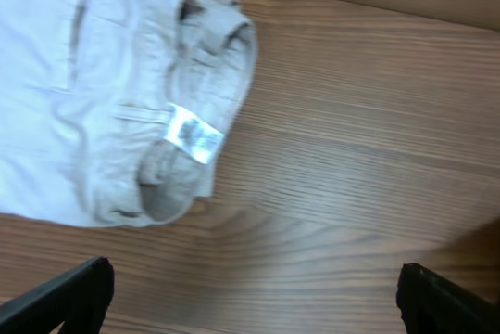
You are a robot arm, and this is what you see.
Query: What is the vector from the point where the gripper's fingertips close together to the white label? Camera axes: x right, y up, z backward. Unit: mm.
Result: [-63, 66, -198]
